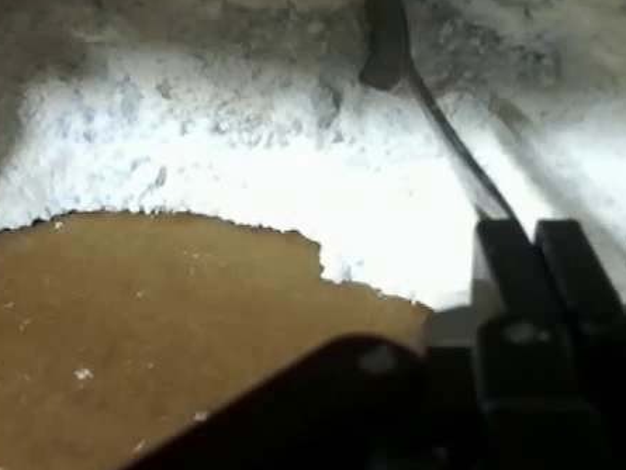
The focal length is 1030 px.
### From this vantage point, how far off is the spot at pixel (x=301, y=217)? Report lengths in cm.
31.0 centimetres

### The thin silver metal spoon at (x=386, y=30) from the spot at pixel (x=64, y=78), distance? Report lengths in cm.
9.8 centimetres

### The spot at pixel (x=75, y=459) and the spot at pixel (x=320, y=231): which one is nearer to the camera?
The spot at pixel (x=75, y=459)

